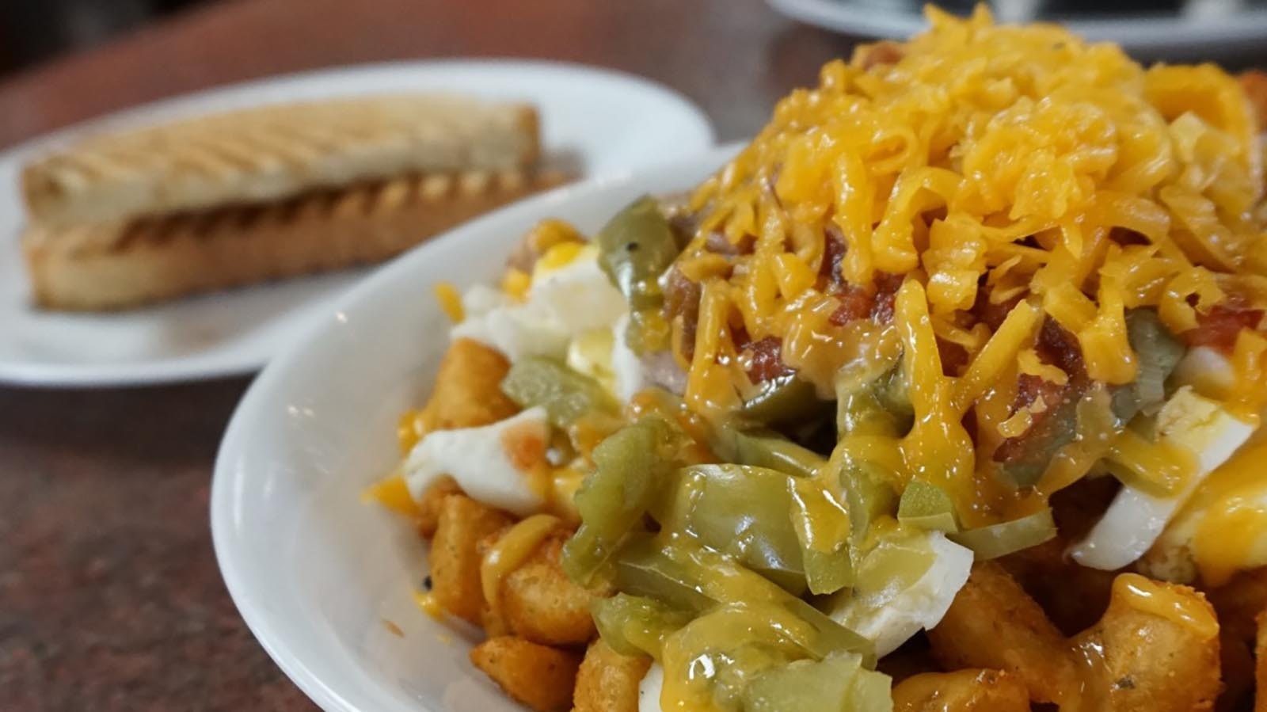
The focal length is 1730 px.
What is the maximum extent of the grilled bread slice at pixel (255, 238)? Tell me briefly.
Answer: Best guess, 5.3 in.
